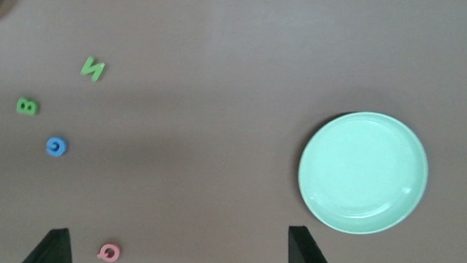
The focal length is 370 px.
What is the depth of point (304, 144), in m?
0.594
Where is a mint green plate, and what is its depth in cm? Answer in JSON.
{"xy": [364, 167], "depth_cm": 59.0}
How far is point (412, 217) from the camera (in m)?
0.600
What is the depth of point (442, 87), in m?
0.572
